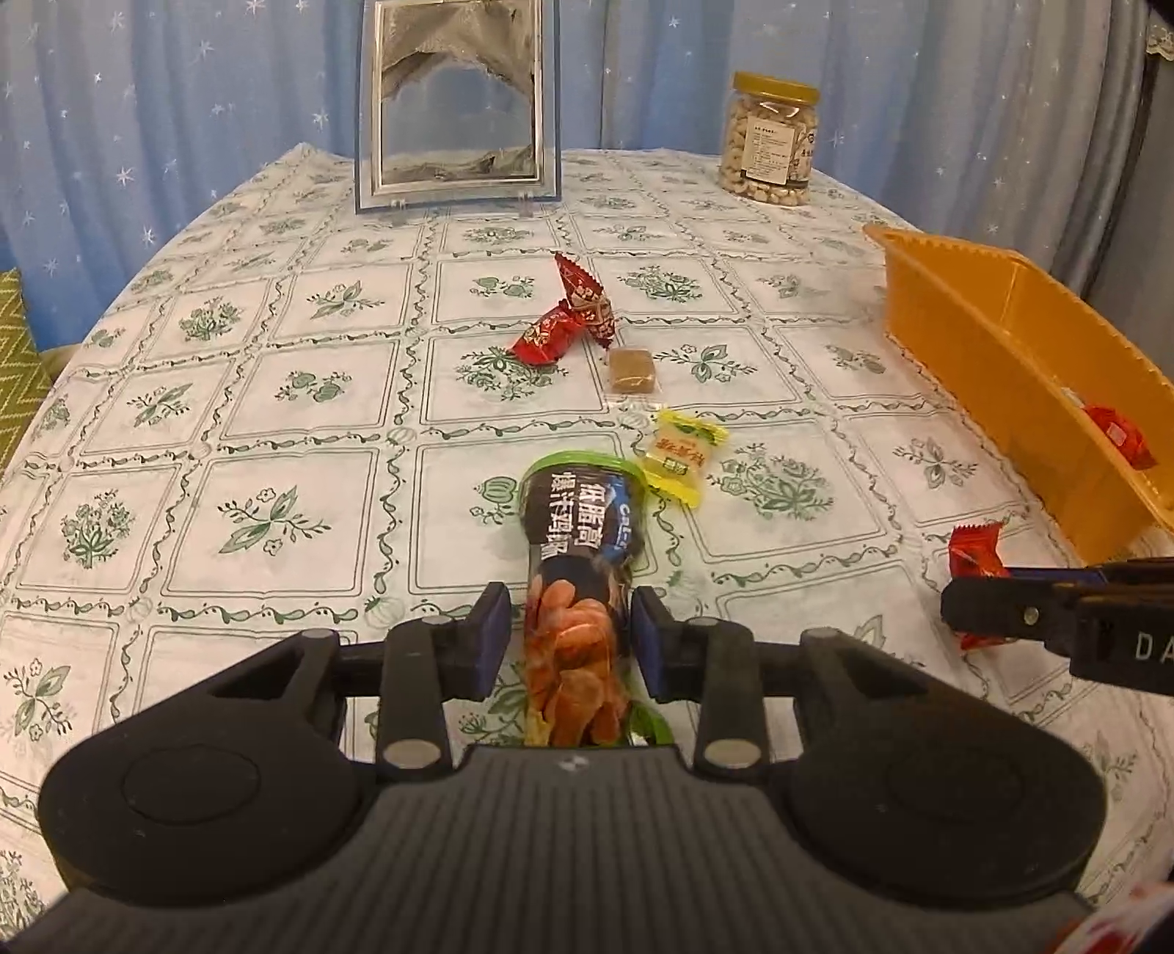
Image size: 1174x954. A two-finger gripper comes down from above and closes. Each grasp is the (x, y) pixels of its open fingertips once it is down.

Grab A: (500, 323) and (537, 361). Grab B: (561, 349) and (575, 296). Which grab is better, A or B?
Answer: B

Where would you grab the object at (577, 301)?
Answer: [[558, 291], [579, 349]]

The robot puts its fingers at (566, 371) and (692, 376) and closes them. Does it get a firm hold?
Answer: Yes

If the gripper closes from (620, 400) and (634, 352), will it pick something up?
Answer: Yes

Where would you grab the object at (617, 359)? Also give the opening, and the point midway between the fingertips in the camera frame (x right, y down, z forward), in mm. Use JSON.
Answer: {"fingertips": [[586, 372], [673, 376]], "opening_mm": 42, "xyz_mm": [27, -42, 257]}

